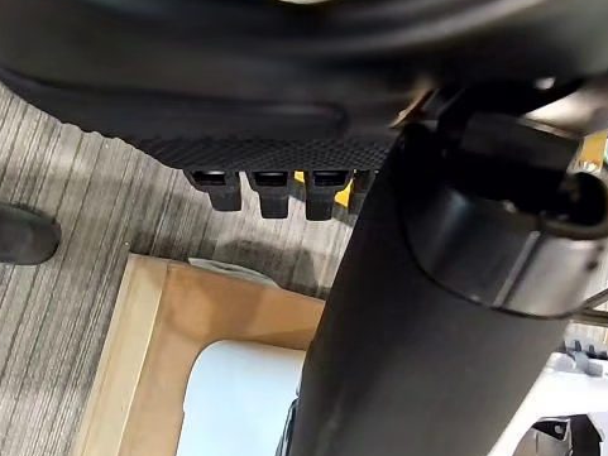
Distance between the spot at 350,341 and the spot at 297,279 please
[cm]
About 62.3 centimeters apart.
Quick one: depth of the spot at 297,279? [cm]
That's 70.2 centimeters.
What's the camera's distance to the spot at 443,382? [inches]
About 2.9 inches from the camera.
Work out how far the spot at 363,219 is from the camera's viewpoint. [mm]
79 millimeters or so.
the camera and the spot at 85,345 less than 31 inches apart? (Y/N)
Y.
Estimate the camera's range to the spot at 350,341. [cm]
Looks like 8.3 centimeters.
